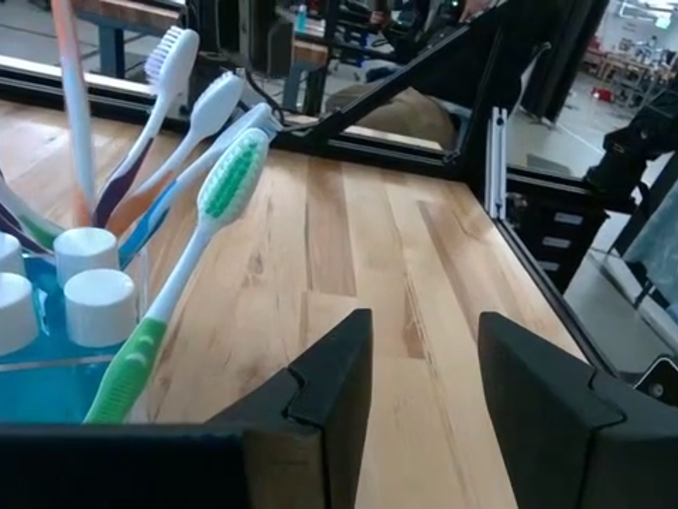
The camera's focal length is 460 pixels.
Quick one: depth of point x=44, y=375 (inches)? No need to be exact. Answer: 6in
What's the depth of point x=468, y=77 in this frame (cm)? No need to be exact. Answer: 58cm
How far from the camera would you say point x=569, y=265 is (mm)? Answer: 704mm
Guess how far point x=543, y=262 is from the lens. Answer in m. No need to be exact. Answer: 0.70m
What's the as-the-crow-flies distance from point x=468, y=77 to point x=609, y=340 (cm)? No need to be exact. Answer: 171cm
